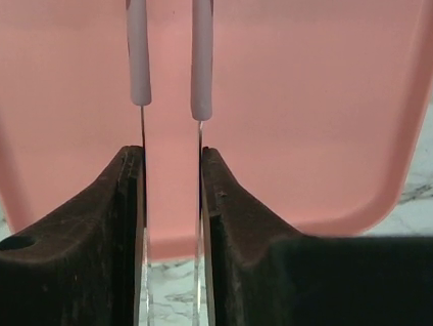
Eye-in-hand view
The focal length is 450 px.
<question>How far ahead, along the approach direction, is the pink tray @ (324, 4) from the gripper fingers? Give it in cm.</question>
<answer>The pink tray @ (324, 4) lies ahead of the gripper tips, along the gripper axis, by 7.9 cm.</answer>
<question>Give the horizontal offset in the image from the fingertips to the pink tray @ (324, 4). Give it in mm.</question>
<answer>The lateral move that lines the hand up with the pink tray @ (324, 4) is 67 mm right.</answer>
